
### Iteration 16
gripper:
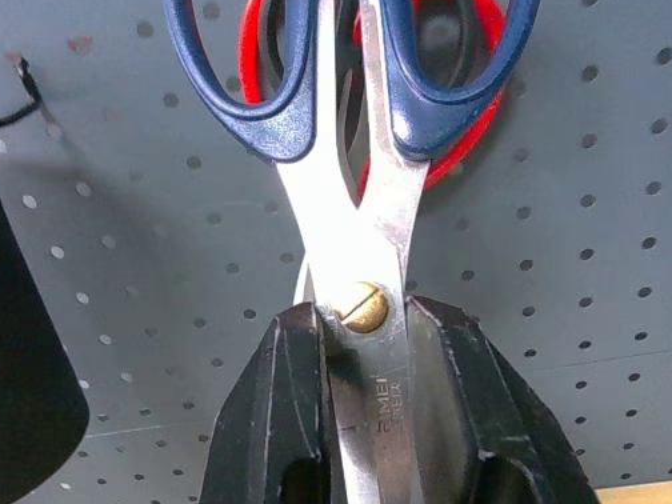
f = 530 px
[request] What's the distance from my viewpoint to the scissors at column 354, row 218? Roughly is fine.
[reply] 10 cm
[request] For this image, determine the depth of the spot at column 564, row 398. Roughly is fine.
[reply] 25 cm

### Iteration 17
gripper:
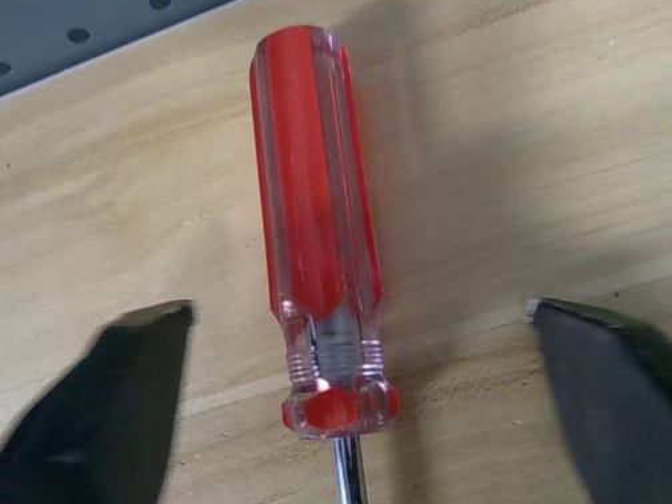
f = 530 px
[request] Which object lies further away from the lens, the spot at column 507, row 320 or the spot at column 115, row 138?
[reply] the spot at column 115, row 138
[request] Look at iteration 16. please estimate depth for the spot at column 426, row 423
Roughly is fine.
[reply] 9 cm
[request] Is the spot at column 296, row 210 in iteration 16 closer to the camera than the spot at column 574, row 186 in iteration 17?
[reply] yes
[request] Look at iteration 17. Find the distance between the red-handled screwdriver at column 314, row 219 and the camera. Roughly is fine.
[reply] 11 cm
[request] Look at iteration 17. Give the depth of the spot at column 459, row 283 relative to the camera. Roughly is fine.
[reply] 12 cm
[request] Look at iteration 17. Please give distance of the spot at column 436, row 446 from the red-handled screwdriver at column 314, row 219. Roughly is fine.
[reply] 6 cm
